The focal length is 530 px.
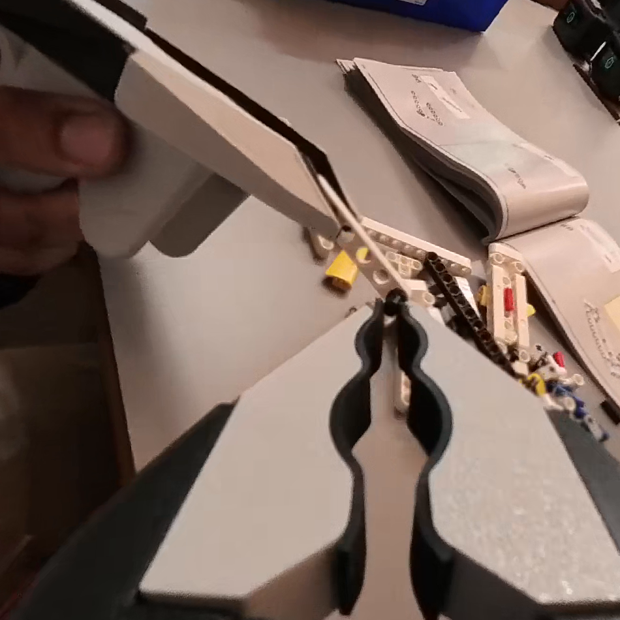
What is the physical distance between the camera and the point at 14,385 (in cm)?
29.7

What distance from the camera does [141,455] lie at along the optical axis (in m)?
0.193

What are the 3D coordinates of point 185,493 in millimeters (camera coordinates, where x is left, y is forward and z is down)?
(17, 79, 27)

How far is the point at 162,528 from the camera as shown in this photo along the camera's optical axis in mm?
74

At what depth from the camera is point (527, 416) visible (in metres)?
0.086

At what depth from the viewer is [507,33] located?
62.6 centimetres

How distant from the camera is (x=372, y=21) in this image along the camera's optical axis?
1.609 feet

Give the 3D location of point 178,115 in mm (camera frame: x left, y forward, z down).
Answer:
(30, 143, -47)

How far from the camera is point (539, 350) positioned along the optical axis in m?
0.292

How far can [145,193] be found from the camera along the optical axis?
0.530 ft

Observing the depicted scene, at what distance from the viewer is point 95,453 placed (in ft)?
0.922
